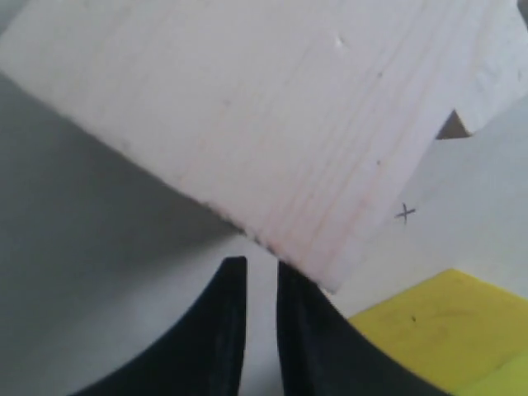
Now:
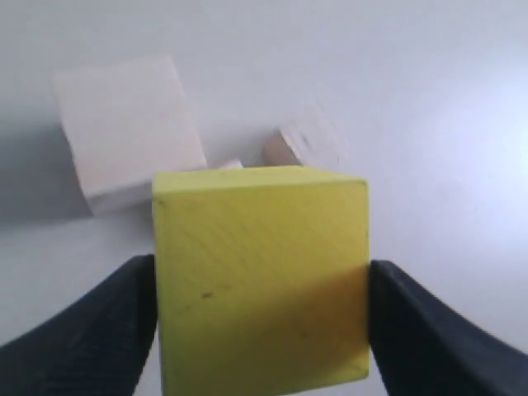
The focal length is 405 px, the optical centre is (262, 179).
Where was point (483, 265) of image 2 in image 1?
out of view
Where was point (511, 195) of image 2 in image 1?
out of view
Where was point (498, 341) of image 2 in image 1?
on the gripper
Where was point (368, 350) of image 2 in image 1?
on the gripper
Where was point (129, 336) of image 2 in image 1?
on the gripper
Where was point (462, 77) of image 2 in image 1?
out of view
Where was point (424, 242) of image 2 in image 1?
out of view
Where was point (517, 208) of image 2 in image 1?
out of view
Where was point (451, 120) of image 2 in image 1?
out of view
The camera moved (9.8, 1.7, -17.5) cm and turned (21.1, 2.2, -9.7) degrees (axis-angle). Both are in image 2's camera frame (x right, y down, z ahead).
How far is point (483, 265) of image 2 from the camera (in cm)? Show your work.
Same point in image 1: out of view, so can't triangulate
Depth ~ 42.2 cm
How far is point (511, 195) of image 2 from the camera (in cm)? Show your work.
Same point in image 1: out of view, so can't triangulate
Depth ~ 45.4 cm
